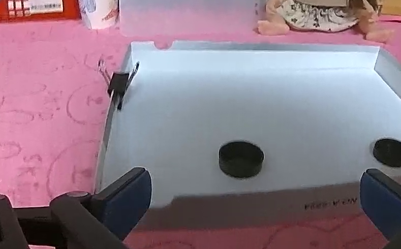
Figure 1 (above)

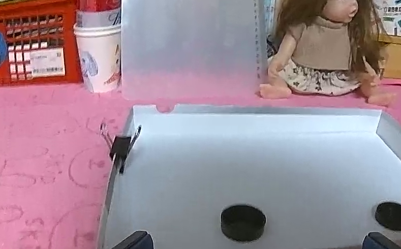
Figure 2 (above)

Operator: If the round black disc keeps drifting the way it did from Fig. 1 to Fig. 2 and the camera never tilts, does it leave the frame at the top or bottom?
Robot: bottom
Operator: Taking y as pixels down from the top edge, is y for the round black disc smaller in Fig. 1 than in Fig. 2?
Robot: yes
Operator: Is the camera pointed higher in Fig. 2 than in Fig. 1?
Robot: yes
